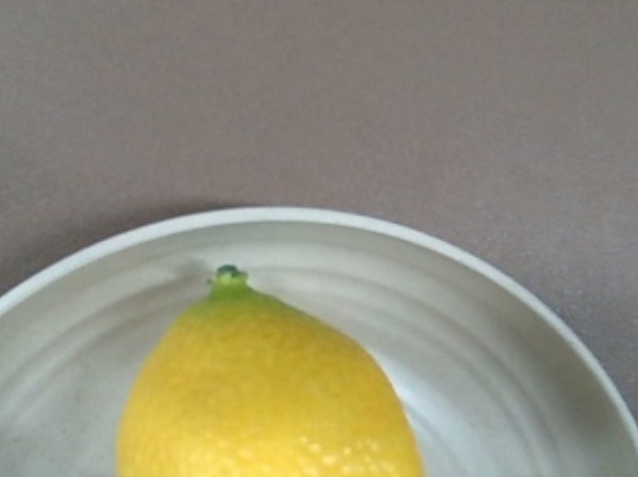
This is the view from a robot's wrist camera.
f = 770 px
Where in the image can you see the plate? Don't guess: give 'NOT_FOUND' if it isn't shown. [14, 382]
How far off is pixel [353, 52] from whoever took this picture? Use cm. Just the number. 19.7
What distance is there between pixel [587, 250] and pixel [421, 335]? Use cm. Just the number. 5.7
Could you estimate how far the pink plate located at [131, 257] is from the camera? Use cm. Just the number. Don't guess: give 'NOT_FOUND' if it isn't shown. NOT_FOUND
